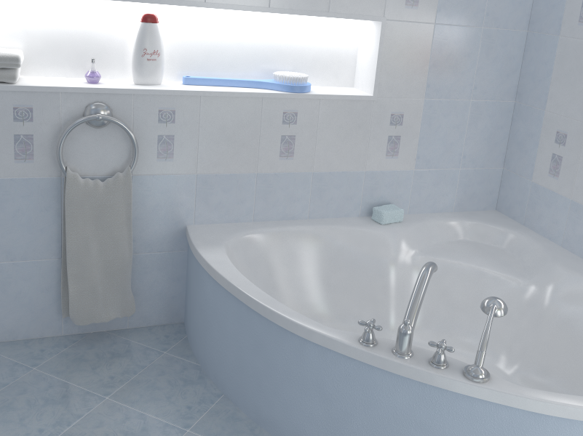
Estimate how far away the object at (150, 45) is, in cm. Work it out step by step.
Edge pixels: (148, 13), (148, 85)
Real size ≈ 28.0 cm
Size in the image = 85 - 13 = 72 px
Focal length ≈ 650 px
Distance from the camera = focal length * real size / size in the image = 650 * 28.0 / 72 = 252.8 cm
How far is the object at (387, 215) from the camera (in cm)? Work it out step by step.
Edge pixels: (371, 217), (403, 211)
Real size ≈ 14.9 cm
Size in the image = sqrt((403 - 371)^2 + (217 - 211)^2) = 33 px
Distance from the camera = focal length * real size / size in the image = 650 * 14.9 / 33 = 293.5 cm
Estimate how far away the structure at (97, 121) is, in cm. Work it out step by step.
Edge pixels: (58, 146), (138, 146)
Real size ≈ 29.9 cm
Size in the image = 138 - 58 = 80 px
Distance from the camera = focal length * real size / size in the image = 650 * 29.9 / 80 = 242.9 cm
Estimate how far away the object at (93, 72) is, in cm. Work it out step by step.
Edge pixels: (95, 59), (86, 81)
Real size ≈ 8.7 cm
Size in the image = sqrt((95 - 86)^2 + (81 - 59)^2) = 24 px
Distance from the camera = focal length * real size / size in the image = 650 * 8.7 / 24 = 235.6 cm
